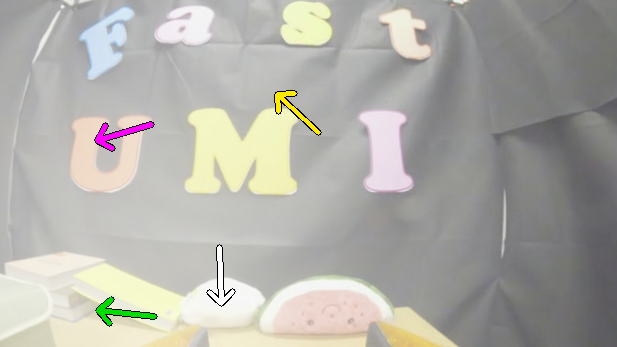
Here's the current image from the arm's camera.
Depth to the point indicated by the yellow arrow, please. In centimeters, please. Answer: 107.4 centimetres.
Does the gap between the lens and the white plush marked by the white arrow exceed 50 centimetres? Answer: Yes.
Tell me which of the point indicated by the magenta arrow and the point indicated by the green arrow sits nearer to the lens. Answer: The point indicated by the green arrow.
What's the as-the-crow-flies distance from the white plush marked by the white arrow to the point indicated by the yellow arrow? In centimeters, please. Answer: 78.5 centimetres.
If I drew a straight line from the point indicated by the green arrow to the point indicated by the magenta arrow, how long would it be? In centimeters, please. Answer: 70.2 centimetres.
